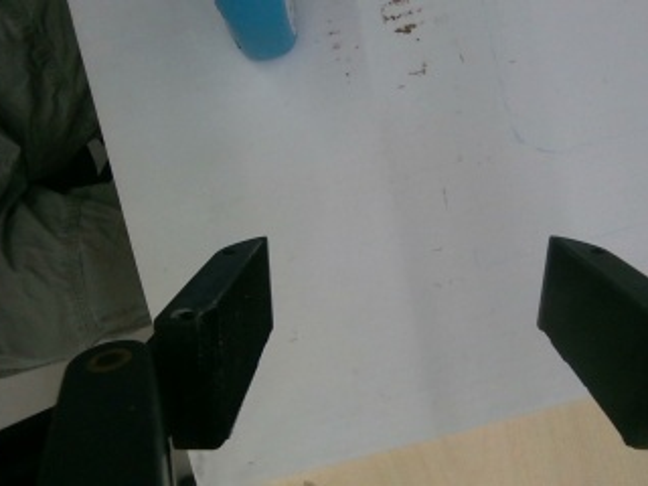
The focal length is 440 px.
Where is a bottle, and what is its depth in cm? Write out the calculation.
Position in the image: (264, 39)
Opposite edges: (229, 30), (294, 30)
Size in pixels = 294 - 229 = 65 px
Real size ≈ 4.4 cm
Depth = focal length × real size / size in pixels = 440 × 4.4 / 65 = 29.8 cm
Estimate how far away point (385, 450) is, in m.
0.355
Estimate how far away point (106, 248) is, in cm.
42.7
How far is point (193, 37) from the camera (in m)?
0.323
